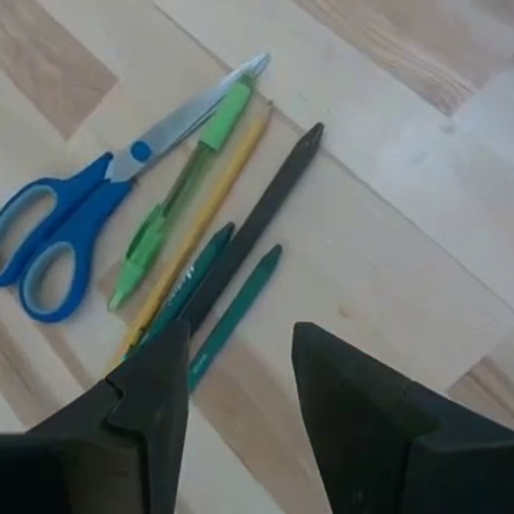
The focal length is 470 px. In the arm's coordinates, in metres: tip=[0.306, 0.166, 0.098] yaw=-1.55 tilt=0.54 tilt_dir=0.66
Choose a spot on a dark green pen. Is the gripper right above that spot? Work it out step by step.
Dark green pen: at (264, 269)
Going straight down, the gripper lands at: (304, 316)
Error right in the image ≈ -0.019 m
Error up in the image ≈ 0.022 m
Image right, in the arm's axes = (cos(yaw), sin(yaw)) = (cos(-1.55), sin(-1.55)) = (0.021, -1.000)
Image up, in the arm's axes = (-sin(yaw), cos(yaw)) = (1.000, 0.021)
Move = error right × image right + error up × image up = -0.019 × (0.021, -1.000) + 0.022 × (1.000, 0.021) = (0.022, 0.019) m
Target = tip + move = (0.306, 0.166) + (0.022, 0.019) = (0.328, 0.185) m
Distance to move = √(0.022² + 0.019²) = 0.029 m
Lined up (within 0.02 m)? 0.029 ≥ 0.02, so no
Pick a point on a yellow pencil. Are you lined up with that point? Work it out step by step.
Yellow pencil: at (249, 142)
Going straight down, the gripper lands at: (304, 316)
Error right in the image ≈ -0.026 m
Error up in the image ≈ 0.086 m
Image right, in the arm's axes = (cos(yaw), sin(yaw)) = (cos(-1.55), sin(-1.55)) = (0.021, -1.000)
Image up, in the arm's axes = (-sin(yaw), cos(yaw)) = (1.000, 0.021)
Move = error right × image right + error up × image up = -0.026 × (0.021, -1.000) + 0.086 × (1.000, 0.021) = (0.085, 0.028) m
Target = tip + move = (0.306, 0.166) + (0.085, 0.028) = (0.391, 0.194) m
Distance to move = √(0.085² + 0.028²) = 0.089 m
Lined up (within 0.02 m)? 0.089 ≥ 0.02, so no
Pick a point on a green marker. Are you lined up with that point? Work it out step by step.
Green marker: at (157, 226)
Going straight down, the gripper lands at: (304, 316)
Error right in the image ≈ -0.074 m
Error up in the image ≈ 0.045 m
Image right, in the arm's axes = (cos(yaw), sin(yaw)) = (cos(-1.55), sin(-1.55)) = (0.021, -1.000)
Image up, in the arm's axes = (-sin(yaw), cos(yaw)) = (1.000, 0.021)
Move = error right × image right + error up × image up = -0.074 × (0.021, -1.000) + 0.045 × (1.000, 0.021) = (0.043, 0.075) m
Target = tip + move = (0.306, 0.166) + (0.043, 0.075) = (0.349, 0.241) m
Distance to move = √(0.043² + 0.075²) = 0.086 m
Lined up (within 0.02 m)? 0.086 ≥ 0.02, so no
